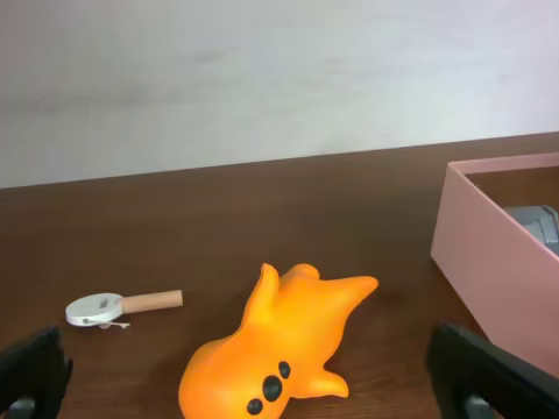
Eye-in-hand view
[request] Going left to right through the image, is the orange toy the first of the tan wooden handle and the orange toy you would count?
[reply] no
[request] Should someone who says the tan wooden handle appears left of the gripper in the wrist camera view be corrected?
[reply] no
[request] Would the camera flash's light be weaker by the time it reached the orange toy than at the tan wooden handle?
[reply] no
